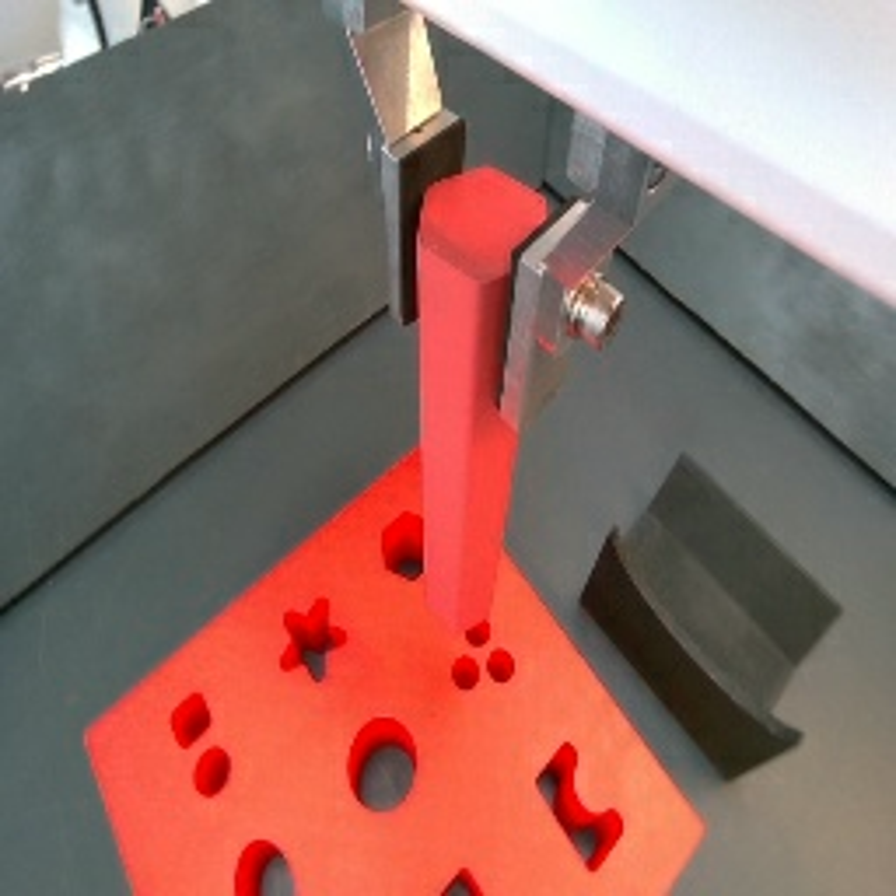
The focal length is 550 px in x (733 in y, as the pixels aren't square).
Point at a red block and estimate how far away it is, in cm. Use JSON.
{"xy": [470, 225], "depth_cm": 13.2}
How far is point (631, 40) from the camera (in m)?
0.071
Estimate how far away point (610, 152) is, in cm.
10.5
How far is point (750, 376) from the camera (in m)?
0.462
